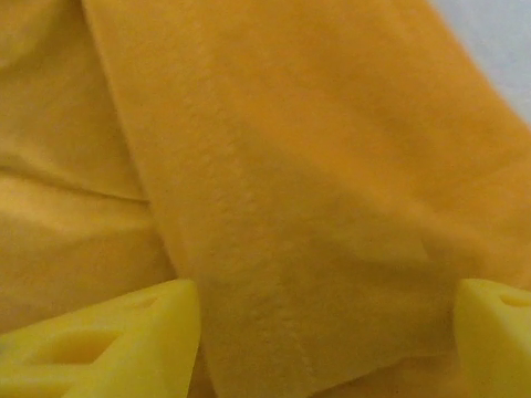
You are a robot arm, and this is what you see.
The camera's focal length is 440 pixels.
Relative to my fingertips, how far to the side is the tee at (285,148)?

0.9 cm left

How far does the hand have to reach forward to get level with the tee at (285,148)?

2.2 cm

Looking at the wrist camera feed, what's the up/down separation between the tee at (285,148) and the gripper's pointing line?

2.6 cm up

